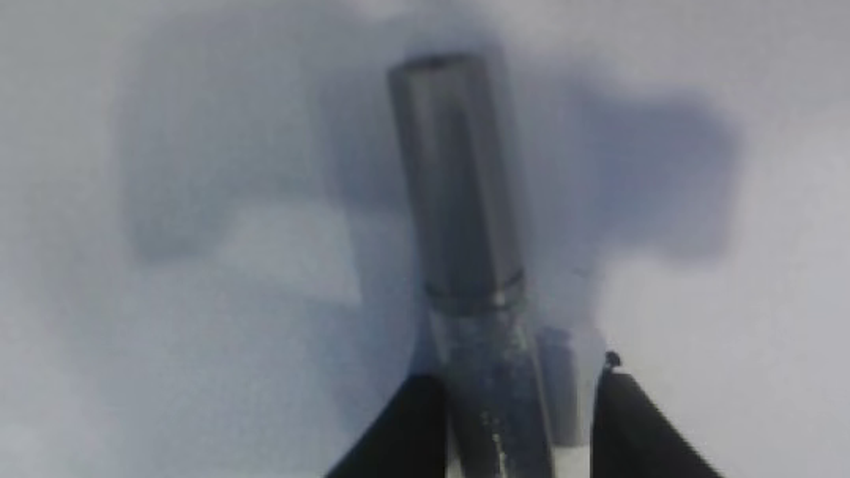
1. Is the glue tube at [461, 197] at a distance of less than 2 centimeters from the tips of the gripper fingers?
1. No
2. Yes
1. No
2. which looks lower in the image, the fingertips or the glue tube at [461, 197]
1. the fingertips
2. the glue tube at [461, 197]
1. the fingertips
